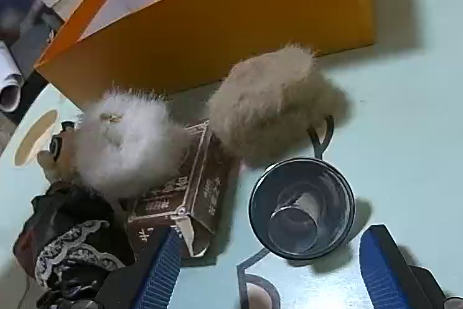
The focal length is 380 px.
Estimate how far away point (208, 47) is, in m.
0.205
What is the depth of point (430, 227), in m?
0.108
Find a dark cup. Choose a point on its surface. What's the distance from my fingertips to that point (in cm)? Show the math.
Where the fingertips would meet: pixel (274, 243), depth ≈ 12.9 cm
Dark cup: pixel (300, 210), depth ≈ 12.7 cm
Ahead = object depth - fingertip depth = 12.7 - 12.9 = -0.2 cm
Right of the fingertips ≈ 0.9 cm
Down from the fingertips ≈ -1.2 cm
Total distance = √(ahead² + right² + down²) = √((-0.2)² + 0.9² + (-1.2)²) = 1.5 cm
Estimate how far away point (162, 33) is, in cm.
20.1
